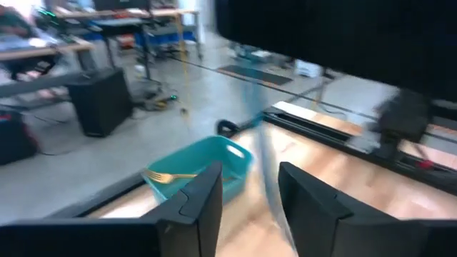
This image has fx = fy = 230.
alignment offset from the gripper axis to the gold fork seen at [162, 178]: Left by 15 centimetres; down by 19 centimetres
